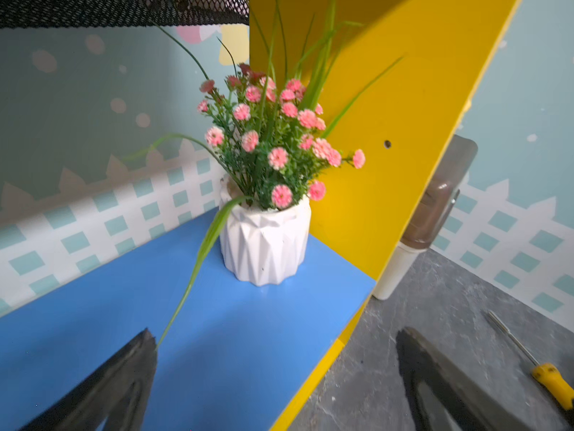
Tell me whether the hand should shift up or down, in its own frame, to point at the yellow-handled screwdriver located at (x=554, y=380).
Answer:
Down.
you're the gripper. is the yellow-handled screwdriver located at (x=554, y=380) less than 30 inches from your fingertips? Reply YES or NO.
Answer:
YES.
